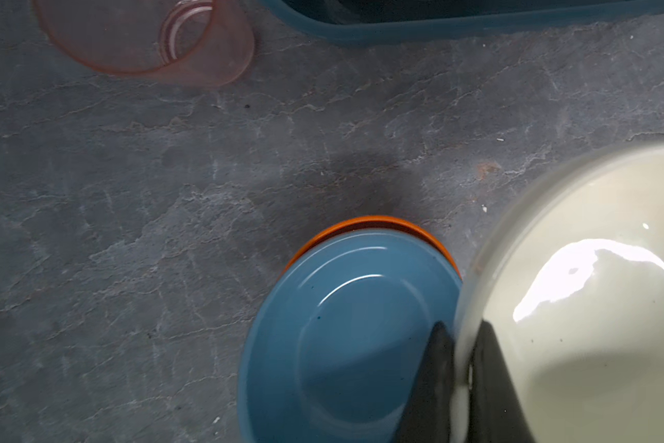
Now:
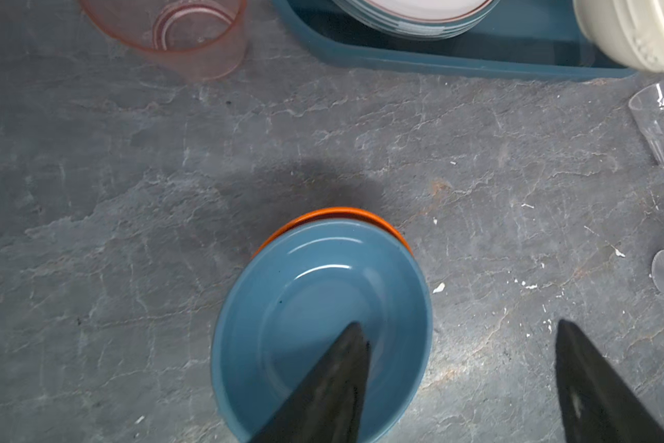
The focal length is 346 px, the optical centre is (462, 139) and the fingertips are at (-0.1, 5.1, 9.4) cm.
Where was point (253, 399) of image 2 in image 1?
[291, 430]
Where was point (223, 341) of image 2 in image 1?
[250, 366]
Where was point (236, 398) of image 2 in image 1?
[263, 429]
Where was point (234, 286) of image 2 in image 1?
[262, 307]
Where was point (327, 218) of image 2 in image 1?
[353, 230]
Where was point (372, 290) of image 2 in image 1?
[412, 296]
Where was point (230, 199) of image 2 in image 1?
[264, 208]
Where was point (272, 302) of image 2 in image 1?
[308, 319]
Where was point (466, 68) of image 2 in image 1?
[502, 26]
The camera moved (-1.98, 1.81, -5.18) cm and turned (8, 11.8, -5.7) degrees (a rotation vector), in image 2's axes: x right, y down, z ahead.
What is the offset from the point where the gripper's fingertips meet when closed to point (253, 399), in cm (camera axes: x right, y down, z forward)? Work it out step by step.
Match in image 1: (291, 430)
Lens distortion: small
With the camera's turn undone = (291, 430) rotated by (-8, -11.8, 5.7) degrees = (109, 556)
Parallax in y = 556 - 399 = 157 px
Pixels from centre = 556 - 139 = 417 px
Depth = (focal length * move down - pixels from centre * move ahead) / parallax = (346 * 1.81 - 417 * (-5.18)) / 157 = (626.26 - (-2160.06)) / 157 = 2786.32 / 157 = 17.7 cm
Right of the camera ~ -10.7 cm
Down from the camera ~ 12.4 cm
From the fingertips = (right, down, depth) - fingertips = (-10.7, 12.4, 17.7) - (-0.1, 5.1, 9.4) = (-10.6, 7.3, 8.3) cm
Between the fingers? no
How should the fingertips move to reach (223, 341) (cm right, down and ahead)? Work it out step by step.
Match in image 1: (250, 366)
Lens distortion: small
With the camera's turn undone = (250, 366) rotated by (-8, -11.8, 5.7) degrees = (65, 464)
Parallax in x = 65 - 223 = -158 px
Pixels from centre = 65 - 462 = -397 px
Depth = (focal length * move right - pixels from centre * move ahead) / parallax = (346 * (-1.98) - (-397) * (-5.18)) / (-158) = (-685.08 - 2056.46) / (-158) = -2741.54 / (-158) = 17.4 cm
Right of the camera ~ -12.1 cm
Down from the camera ~ 9.5 cm
From the fingertips = (right, down, depth) - fingertips = (-12.1, 9.5, 17.4) - (-0.1, 5.1, 9.4) = (-12.0, 4.4, 8.0) cm
Between the fingers? no
